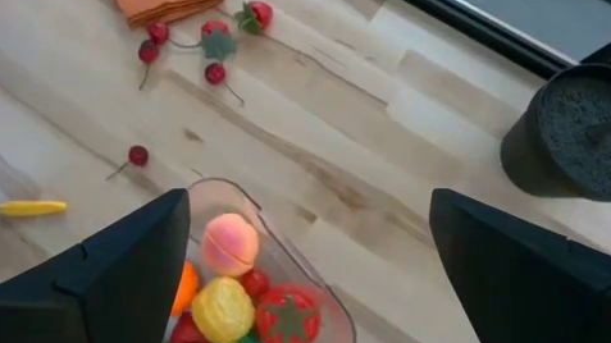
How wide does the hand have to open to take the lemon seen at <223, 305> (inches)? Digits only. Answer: 2.0
